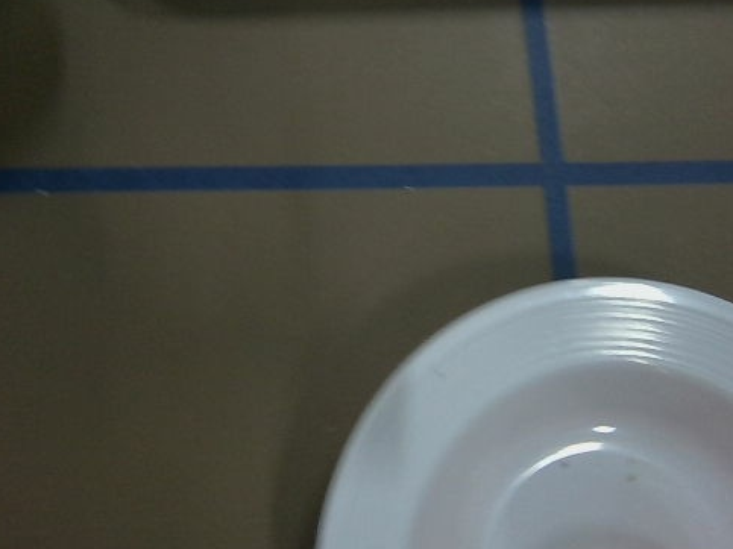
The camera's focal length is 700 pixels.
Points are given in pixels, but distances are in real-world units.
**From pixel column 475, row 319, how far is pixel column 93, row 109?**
0.174 m

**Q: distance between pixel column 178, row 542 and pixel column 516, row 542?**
0.122 m

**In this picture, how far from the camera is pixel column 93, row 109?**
0.285 m

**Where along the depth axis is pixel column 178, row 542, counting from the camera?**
0.256 m

